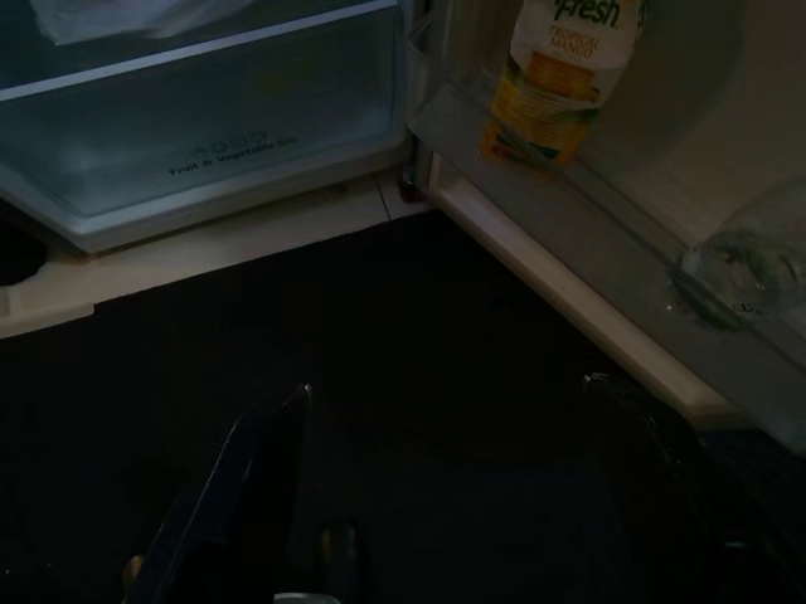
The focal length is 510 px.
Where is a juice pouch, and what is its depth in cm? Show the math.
Location: (572, 47)
Edge pixels: (511, 46), (614, 88)
Size in pixels = sqrt((614 - 511)^2 + (88 - 46)^2) = 111 px
Actual size ≈ 6.2 cm
Distance from the camera = focal length * actual size / size in pixels = 510 * 6.2 / 111 = 28.5 cm
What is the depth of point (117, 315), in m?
0.687
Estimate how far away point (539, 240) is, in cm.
39.2
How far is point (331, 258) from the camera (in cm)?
72.4
